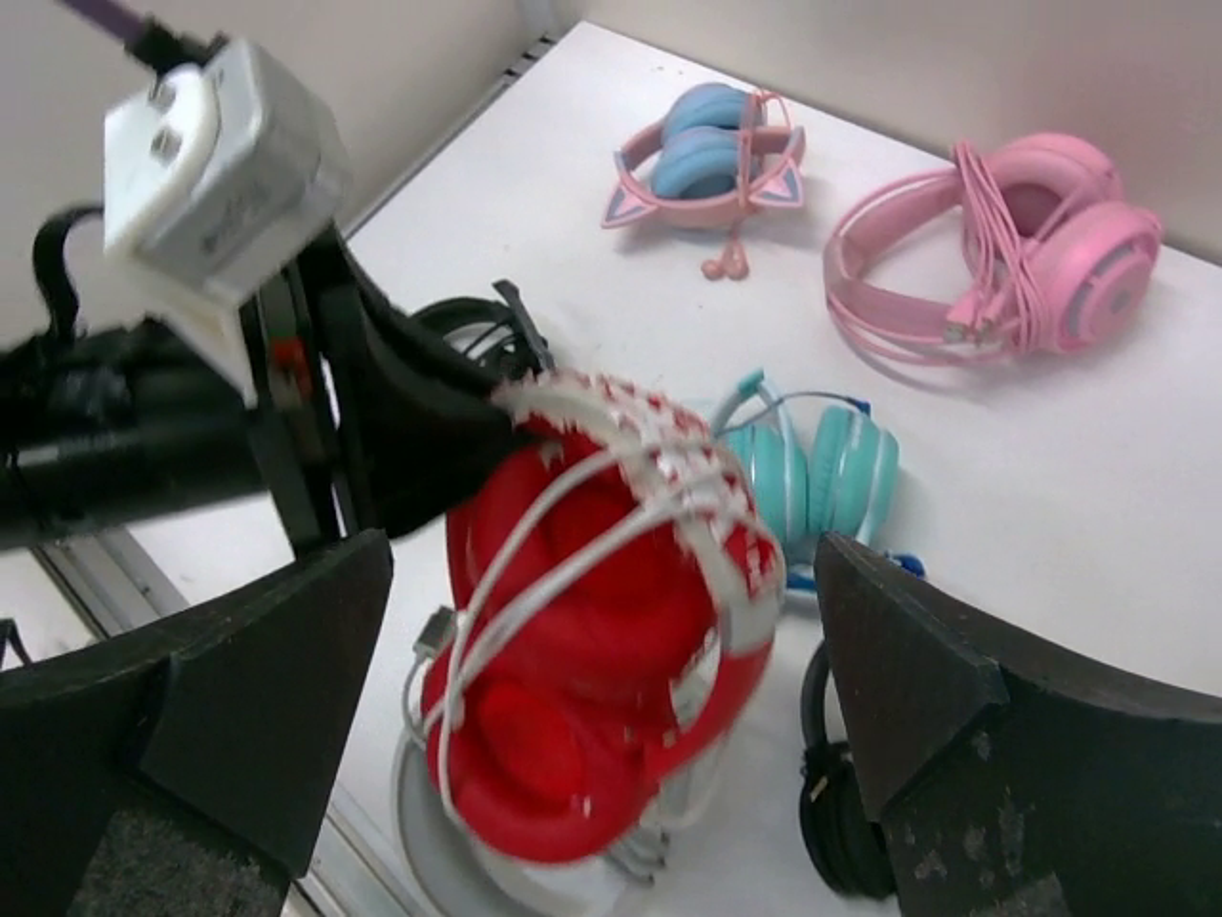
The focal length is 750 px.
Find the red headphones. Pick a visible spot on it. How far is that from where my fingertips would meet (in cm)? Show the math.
Where the fingertips would meet: pixel (598, 549), depth: about 14.9 cm
Red headphones: pixel (566, 744), depth: about 26.8 cm
Forward = object depth - fingertip depth = 26.8 - 14.9 = 11.9 cm
Right of the fingertips: about -1.6 cm
Down from the fingertips: about 8.5 cm
Total distance = sqrt(forward^2 + right^2 + down^2) = sqrt(11.9^2 + (-1.6)^2 + 8.5^2) = 14.7 cm
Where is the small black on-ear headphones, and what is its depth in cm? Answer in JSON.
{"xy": [846, 849], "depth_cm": 39.2}
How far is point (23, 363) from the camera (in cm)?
20.1
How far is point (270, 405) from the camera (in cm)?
19.4
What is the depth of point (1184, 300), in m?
0.552
